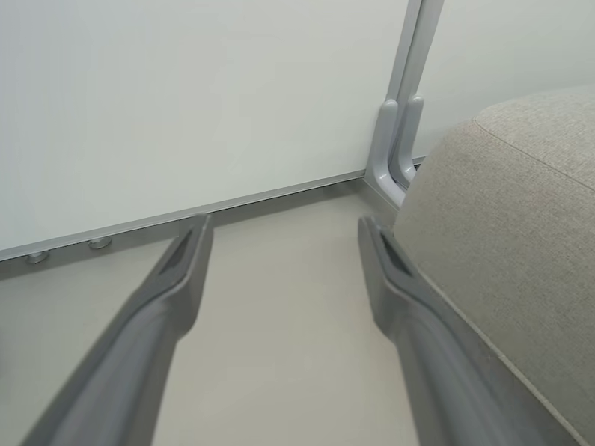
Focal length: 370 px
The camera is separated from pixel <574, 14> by 805 millimetres.
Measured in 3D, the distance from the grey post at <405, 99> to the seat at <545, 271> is 464 millimetres.
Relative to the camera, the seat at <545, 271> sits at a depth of 380 millimetres.
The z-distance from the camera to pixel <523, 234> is 394 millimetres.
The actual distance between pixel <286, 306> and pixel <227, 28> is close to 433 millimetres.
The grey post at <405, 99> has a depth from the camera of 735 millimetres.
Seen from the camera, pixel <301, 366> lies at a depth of 540 millimetres.
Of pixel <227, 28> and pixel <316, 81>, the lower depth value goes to pixel <227, 28>.
